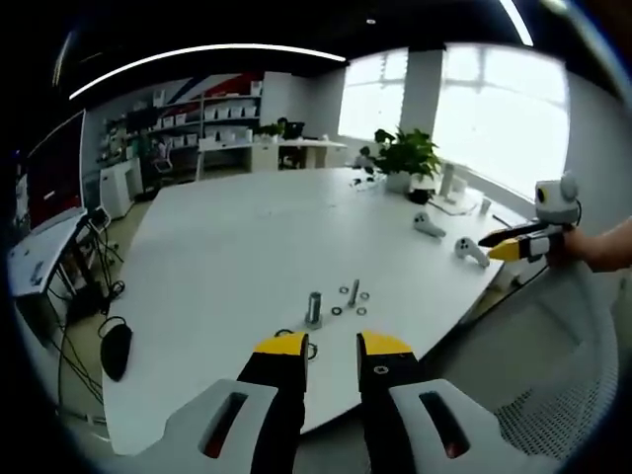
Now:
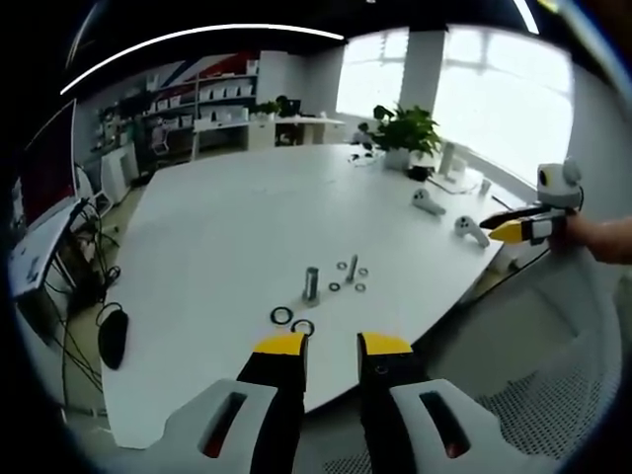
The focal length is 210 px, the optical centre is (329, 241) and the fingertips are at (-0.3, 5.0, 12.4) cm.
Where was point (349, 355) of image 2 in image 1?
[350, 372]
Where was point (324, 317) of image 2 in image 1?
[327, 339]
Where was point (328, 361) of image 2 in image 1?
[330, 381]
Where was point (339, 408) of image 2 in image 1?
[341, 425]
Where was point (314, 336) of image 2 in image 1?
[317, 357]
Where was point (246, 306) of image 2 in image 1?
[249, 327]
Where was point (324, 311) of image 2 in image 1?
[327, 334]
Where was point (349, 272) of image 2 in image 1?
[350, 296]
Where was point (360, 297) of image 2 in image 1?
[362, 320]
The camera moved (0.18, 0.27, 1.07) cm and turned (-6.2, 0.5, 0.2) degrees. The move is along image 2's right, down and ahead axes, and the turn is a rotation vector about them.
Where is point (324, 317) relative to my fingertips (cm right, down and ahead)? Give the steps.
Same point in image 1: (327, 339)
Lens distortion: small
Without the rotation = (327, 339) rotated by (6.2, -0.5, -0.2) degrees = (326, 313)
Parallax in y = 313 - 317 = -4 px, too small to triangulate
Depth ≈ 31.0 cm
Right of the camera ≈ -0.9 cm
Down from the camera ≈ 11.8 cm
From the fingertips = (right, down, depth) - fingertips = (-0.9, 11.8, 31.0) - (-0.3, 5.0, 12.4) = (-0.6, 6.8, 18.6) cm
Between the fingers? no
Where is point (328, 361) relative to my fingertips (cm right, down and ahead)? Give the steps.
Same point in image 1: (330, 381)
Lens distortion: too large to triangulate
Depth ≈ 25.1 cm
Right of the camera ≈ -0.2 cm
Down from the camera ≈ 16.4 cm
From the fingertips = (right, down, depth) - fingertips = (-0.2, 16.4, 25.1) - (-0.3, 5.0, 12.4) = (0.1, 11.4, 12.7) cm
Between the fingers? no
